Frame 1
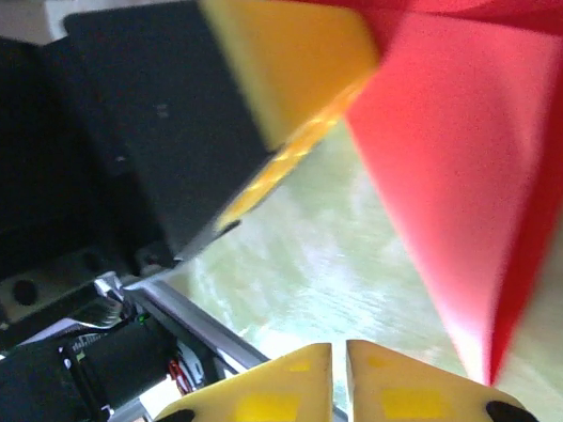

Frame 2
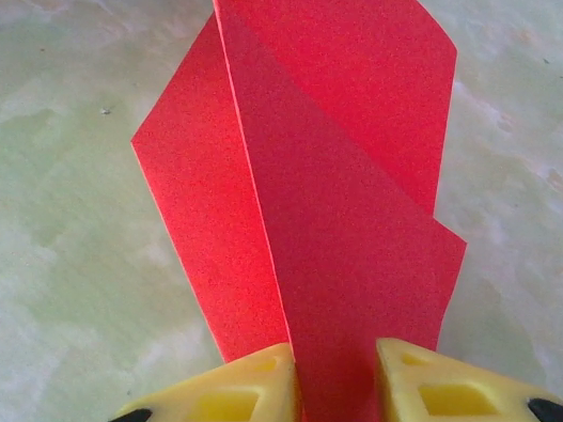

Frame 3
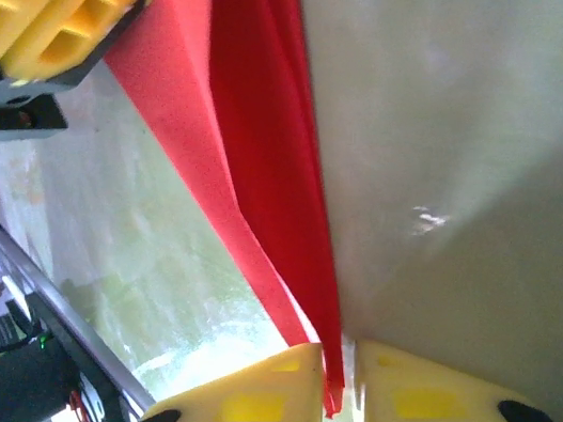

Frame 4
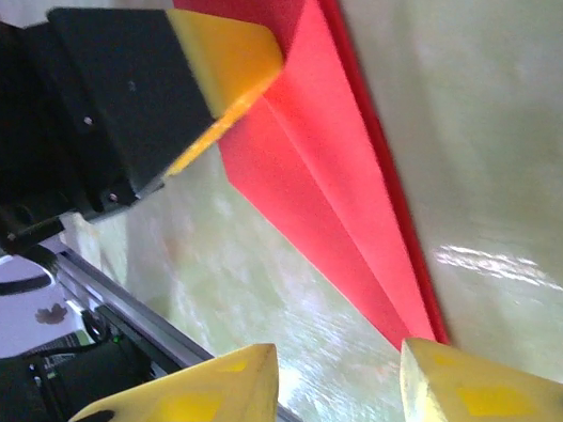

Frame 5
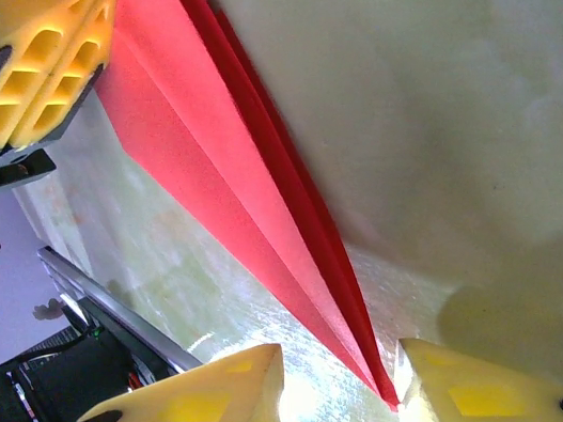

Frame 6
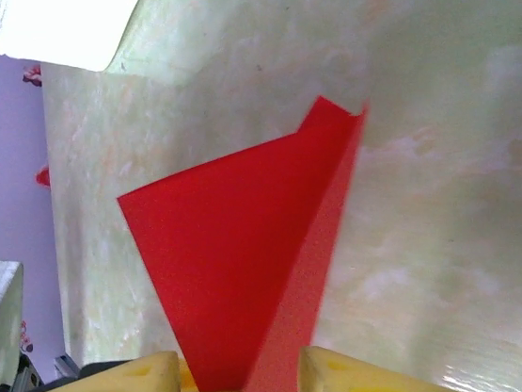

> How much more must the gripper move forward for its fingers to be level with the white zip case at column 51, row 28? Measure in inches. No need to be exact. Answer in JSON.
{"estimate_in": 10}
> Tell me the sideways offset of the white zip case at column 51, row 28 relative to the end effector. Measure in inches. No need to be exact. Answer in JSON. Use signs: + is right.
{"right_in": -6}
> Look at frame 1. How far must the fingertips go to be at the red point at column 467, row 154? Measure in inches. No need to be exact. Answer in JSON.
{"estimate_in": 2}
